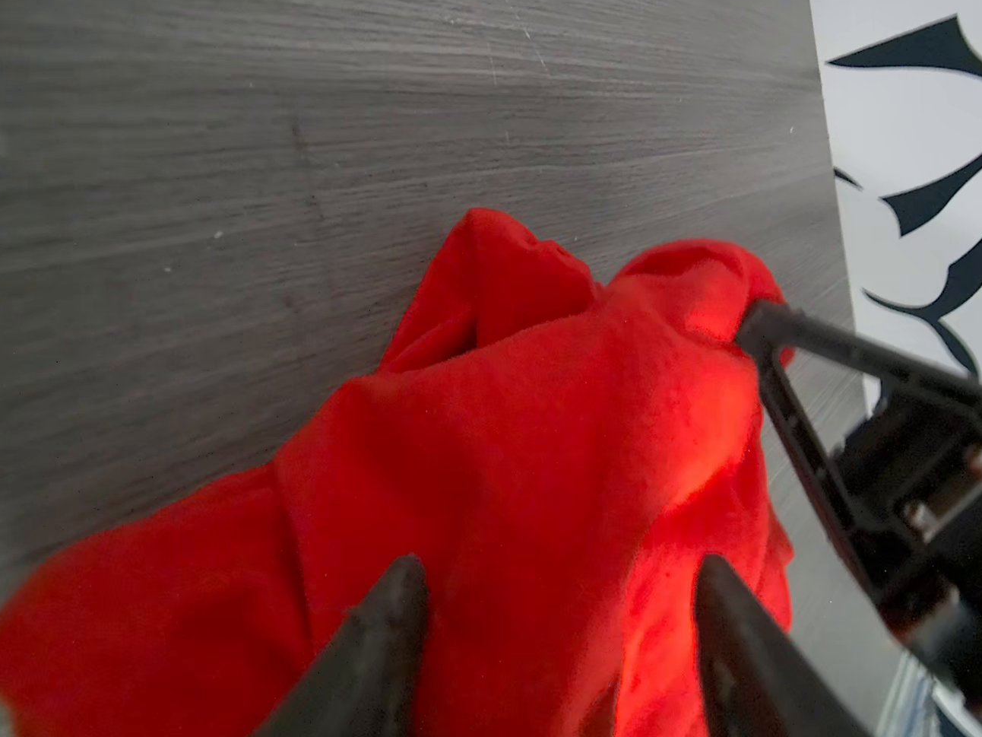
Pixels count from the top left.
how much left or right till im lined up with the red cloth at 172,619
Left 74 millimetres.
